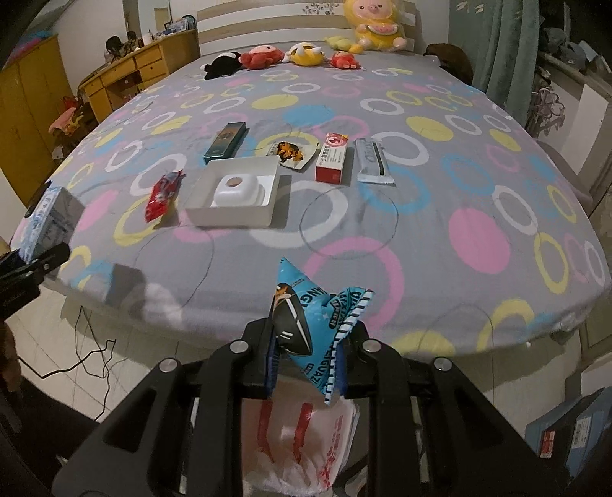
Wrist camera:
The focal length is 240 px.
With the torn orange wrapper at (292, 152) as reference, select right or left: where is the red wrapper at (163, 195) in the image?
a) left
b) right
a)

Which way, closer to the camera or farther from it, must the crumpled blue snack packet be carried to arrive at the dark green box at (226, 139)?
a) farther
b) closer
a)

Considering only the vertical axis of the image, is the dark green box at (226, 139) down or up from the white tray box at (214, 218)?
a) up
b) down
a)

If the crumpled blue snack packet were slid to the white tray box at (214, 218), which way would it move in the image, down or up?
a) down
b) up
b)

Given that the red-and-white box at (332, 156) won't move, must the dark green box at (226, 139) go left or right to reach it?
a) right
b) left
a)

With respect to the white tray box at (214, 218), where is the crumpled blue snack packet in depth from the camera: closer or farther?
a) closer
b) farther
a)

